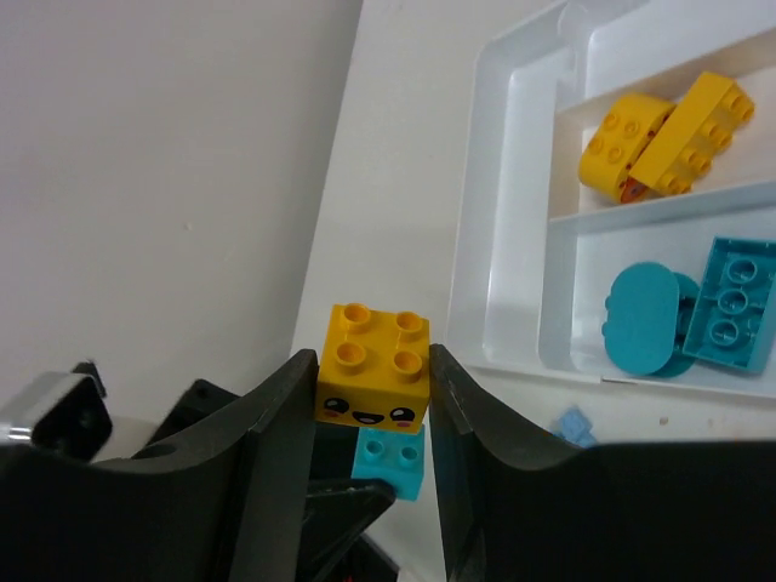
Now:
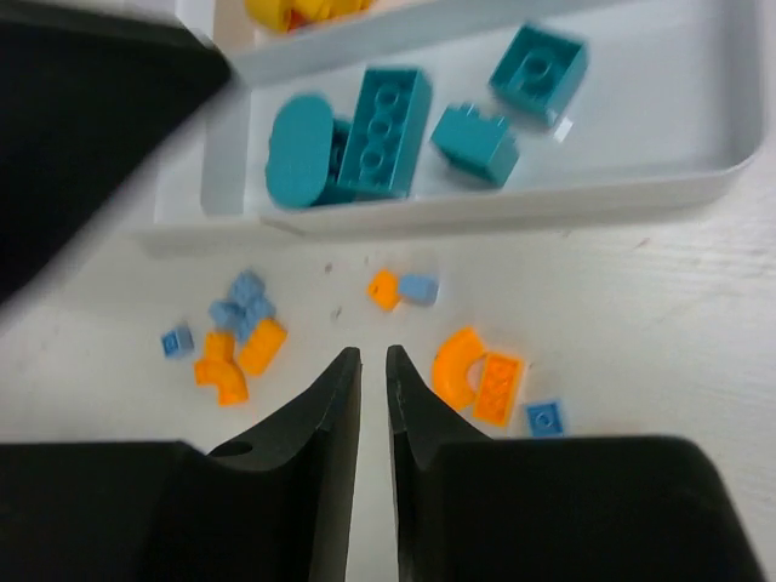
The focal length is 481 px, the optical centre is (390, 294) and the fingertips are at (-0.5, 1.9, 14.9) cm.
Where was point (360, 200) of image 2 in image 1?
[709, 368]
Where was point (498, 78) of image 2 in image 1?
out of view
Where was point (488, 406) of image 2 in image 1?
out of view
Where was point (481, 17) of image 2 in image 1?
out of view
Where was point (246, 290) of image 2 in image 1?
[575, 426]
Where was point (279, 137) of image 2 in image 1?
[618, 301]
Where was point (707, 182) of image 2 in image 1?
out of view
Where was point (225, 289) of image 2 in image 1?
[552, 421]
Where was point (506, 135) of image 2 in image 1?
out of view
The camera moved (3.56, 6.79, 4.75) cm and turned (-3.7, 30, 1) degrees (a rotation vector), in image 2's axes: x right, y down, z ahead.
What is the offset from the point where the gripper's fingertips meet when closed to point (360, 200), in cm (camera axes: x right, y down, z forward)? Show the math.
Match in image 1: (709, 368)
Lens distortion: small
Without the rotation = (709, 368) rotated by (3.7, -30, -1) degrees = (420, 324)
Disparity in y = 324 - 200 = 124 px
Pixels from centre = 324 - 294 = 30 px
Depth = (focal length × move down - pixels from centre × move ahead) / disparity = (481 × 6.79 - 30 × 4.75) / 124 = (3265.99 - 142.5) / 124 = 3123.49 / 124 = 25.2 cm
Right of the camera = (x - centre x) × depth / focal length = (360 - 390) × 25.2 / 481 = -1.6 cm
Down from the camera = (y - centre y) × depth / focal length = (200 - 294) × 25.2 / 481 = -4.9 cm
From the fingertips = (right, down, depth) - fingertips = (-1.6, -4.9, 25.2) - (-0.5, 1.9, 14.9) = (-1.1, -6.8, 10.3) cm
Would closing now pinch that exact spot? no
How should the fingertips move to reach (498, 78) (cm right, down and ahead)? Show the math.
Match in image 1: out of view, so can't triangulate
Estimated depth ≈ 21.8 cm
Right of the camera ≈ 5.0 cm
Down from the camera ≈ -9.9 cm
From the fingertips = (right, down, depth) - fingertips = (5.0, -9.9, 21.8) - (-0.5, 1.9, 14.9) = (5.5, -11.8, 6.9) cm
Would closing now pinch that exact spot? no
